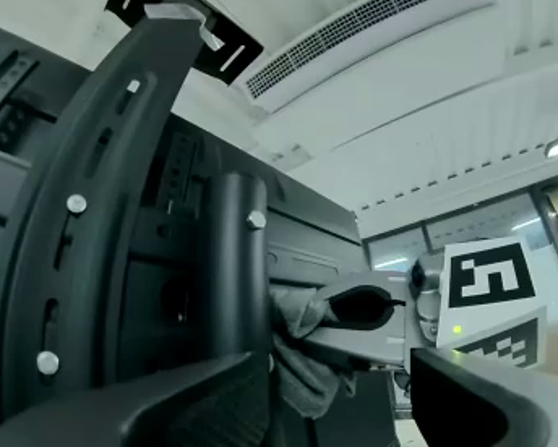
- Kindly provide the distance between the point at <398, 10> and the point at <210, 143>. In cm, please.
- It comes to 113.7 cm.
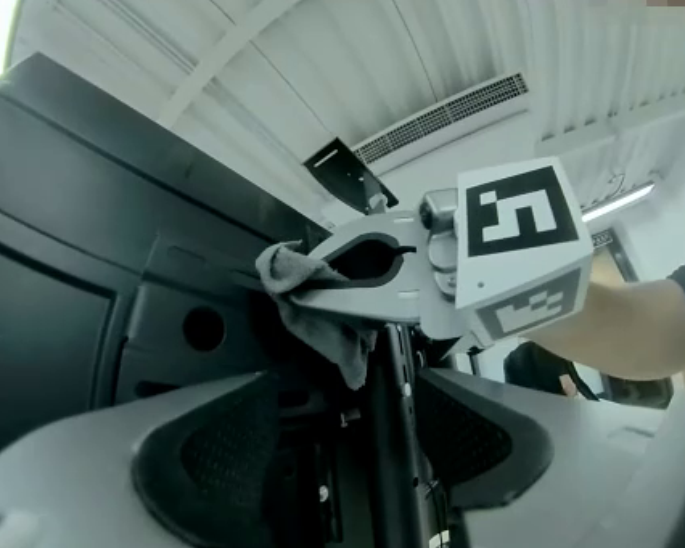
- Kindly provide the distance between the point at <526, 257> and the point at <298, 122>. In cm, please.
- It comes to 168.3 cm.
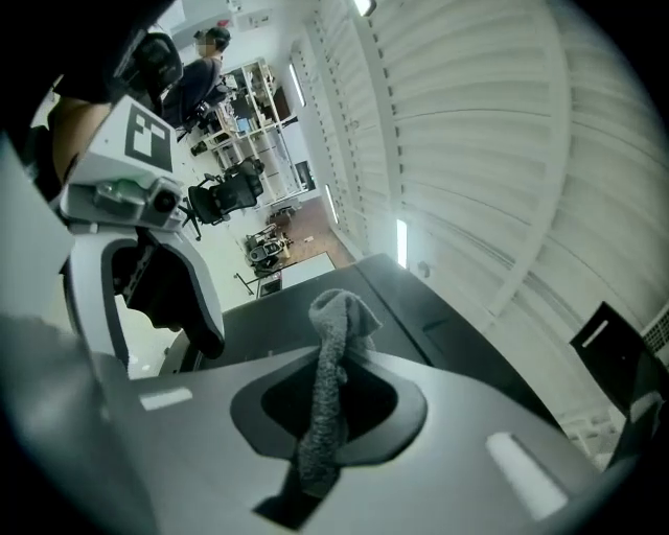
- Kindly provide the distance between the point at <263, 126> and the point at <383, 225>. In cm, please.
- It comes to 383.9 cm.
